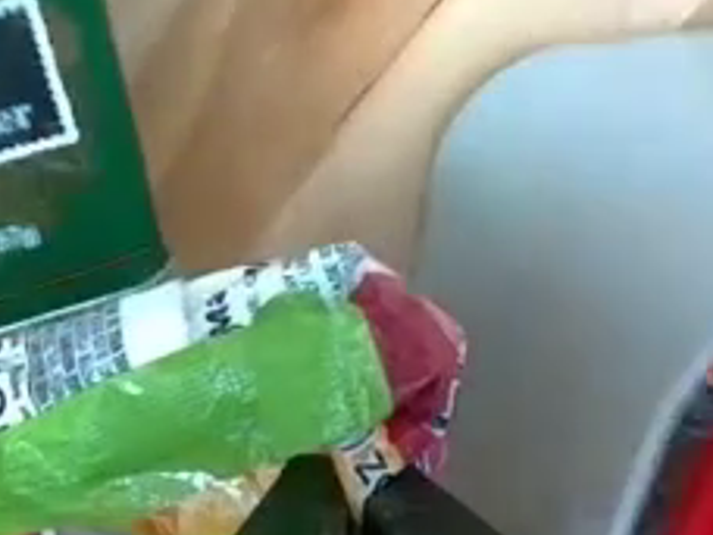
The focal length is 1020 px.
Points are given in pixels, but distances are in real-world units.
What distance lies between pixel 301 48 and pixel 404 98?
0.078ft

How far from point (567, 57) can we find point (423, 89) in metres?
0.026

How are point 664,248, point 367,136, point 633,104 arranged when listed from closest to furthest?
point 664,248 < point 633,104 < point 367,136

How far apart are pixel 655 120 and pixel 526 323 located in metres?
0.037

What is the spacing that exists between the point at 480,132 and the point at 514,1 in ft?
0.079

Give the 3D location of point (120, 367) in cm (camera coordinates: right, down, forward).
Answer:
(-2.6, 1.1, 11.0)

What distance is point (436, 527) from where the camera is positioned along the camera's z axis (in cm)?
8.5

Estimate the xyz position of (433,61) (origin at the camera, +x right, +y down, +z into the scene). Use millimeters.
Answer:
(13, -37, 186)

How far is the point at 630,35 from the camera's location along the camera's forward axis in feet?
0.657

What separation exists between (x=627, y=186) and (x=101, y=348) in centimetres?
8.1

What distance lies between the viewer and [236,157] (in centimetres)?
18.2

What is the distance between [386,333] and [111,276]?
5.6cm

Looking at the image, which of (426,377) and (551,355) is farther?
(551,355)

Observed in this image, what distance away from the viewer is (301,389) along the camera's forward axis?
0.333ft

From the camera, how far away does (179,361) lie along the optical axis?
0.108m

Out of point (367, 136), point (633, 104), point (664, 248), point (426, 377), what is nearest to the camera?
point (426, 377)

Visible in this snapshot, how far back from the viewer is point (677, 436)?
144 mm

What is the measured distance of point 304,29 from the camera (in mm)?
173

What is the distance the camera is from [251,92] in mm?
176

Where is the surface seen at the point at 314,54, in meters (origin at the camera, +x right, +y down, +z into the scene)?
(-0.008, -0.036, 0.177)

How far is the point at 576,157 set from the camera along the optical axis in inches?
6.43

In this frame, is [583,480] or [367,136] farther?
[367,136]

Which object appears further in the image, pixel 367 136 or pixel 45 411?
pixel 367 136
